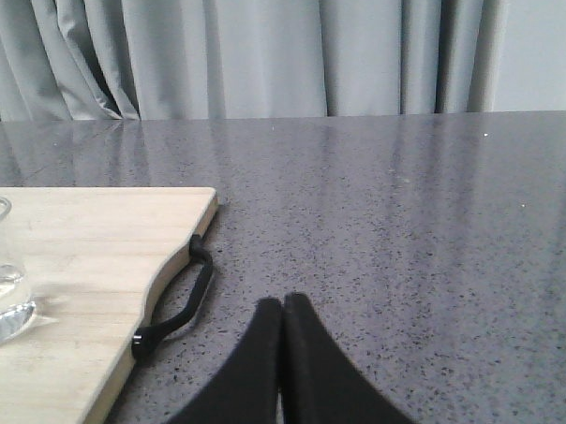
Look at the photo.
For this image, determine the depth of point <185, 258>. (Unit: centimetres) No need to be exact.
31 cm from the camera.
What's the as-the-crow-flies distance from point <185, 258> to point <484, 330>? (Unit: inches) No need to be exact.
Looks like 7 in.
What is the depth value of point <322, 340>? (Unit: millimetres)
Depth: 91 mm.
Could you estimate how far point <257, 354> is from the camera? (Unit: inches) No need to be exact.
I'd estimate 3 in.
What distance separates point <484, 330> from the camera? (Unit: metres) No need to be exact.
0.24 m.
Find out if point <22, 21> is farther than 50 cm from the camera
yes
